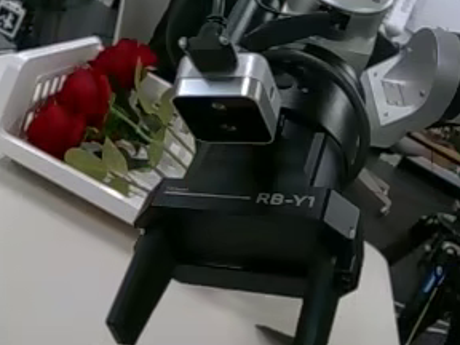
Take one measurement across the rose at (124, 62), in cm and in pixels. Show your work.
Physical size ~ 5.2 cm
Edge pixels: (108, 46), (134, 72)
Size in the image = sqrt((134 - 108)**2 + (72 - 46)**2) = 37 px
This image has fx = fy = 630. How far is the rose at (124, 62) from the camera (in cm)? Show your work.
Distance from the camera = focal length * physical size / size in the image = 630 * 5.2 / 37 = 88.5 cm
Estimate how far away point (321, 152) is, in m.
0.33
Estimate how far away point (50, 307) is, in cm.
54.3
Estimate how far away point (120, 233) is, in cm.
71.1
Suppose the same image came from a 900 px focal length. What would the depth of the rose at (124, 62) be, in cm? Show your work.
Distance from the camera = focal length * physical size / size in the image = 900 * 5.2 / 37 = 126.5 cm
